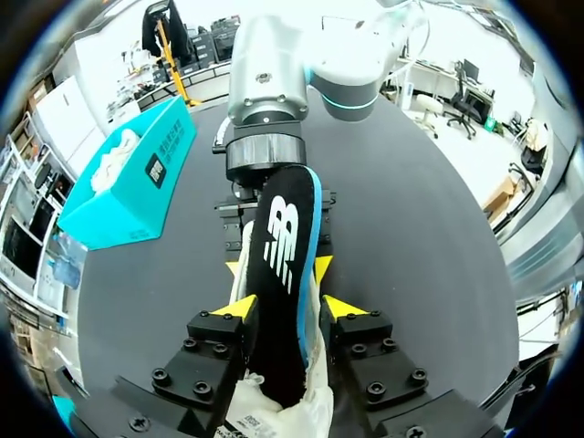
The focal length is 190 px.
In this photo, does pixel 442,327 lie less than 9 centimetres from the point the shot was taken from?
[1] Yes [2] No
2
Is pixel 399,240 more remote from the camera than pixel 171,194?
[1] No [2] Yes
1
Between pixel 227,83 and pixel 152,181, which is at greater depth?
[1] pixel 152,181 [2] pixel 227,83
2
Would you say pixel 328,286 sits under 30 centimetres away from the camera?
[1] No [2] Yes
2
How far is it from pixel 171,194 over to pixel 442,327?
[1] 89.6 centimetres [2] 31.5 centimetres [3] 53.1 centimetres [4] 151.2 centimetres
3
What distance separates pixel 408,159 from the camera?
[1] 14.4 centimetres [2] 35.1 centimetres [3] 22.5 centimetres
2
